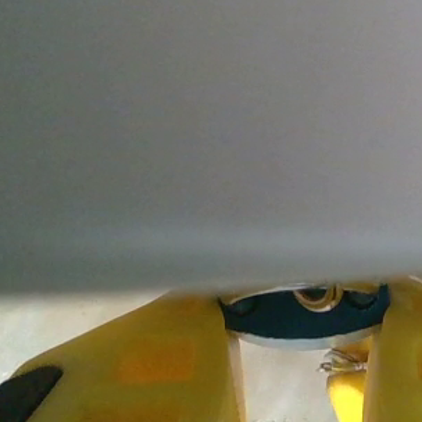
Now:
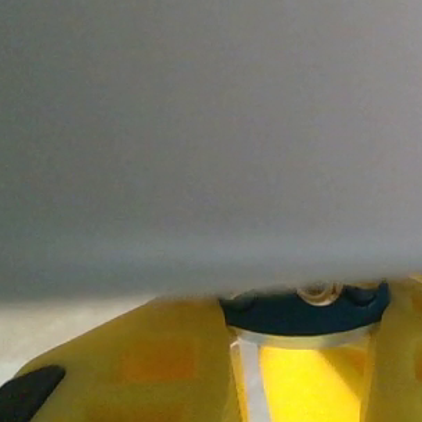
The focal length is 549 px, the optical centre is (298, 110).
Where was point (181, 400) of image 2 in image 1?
on the gripper
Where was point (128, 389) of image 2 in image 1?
on the gripper
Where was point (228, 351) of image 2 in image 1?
on the gripper
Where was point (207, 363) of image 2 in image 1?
on the gripper
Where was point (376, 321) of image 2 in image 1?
on the gripper
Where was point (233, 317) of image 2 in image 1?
on the gripper
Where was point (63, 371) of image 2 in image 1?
on the gripper
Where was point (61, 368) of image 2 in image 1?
on the gripper
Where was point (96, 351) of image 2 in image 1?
on the gripper
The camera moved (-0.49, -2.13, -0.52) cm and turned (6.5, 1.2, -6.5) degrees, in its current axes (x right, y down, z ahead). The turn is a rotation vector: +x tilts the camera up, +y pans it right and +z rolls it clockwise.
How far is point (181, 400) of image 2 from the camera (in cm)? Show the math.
Same point in image 1: it moves with the camera, so can't triangulate
Depth ≈ 5.8 cm
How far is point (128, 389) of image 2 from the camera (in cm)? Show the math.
Same point in image 1: it moves with the camera, so can't triangulate
Depth ≈ 5.9 cm
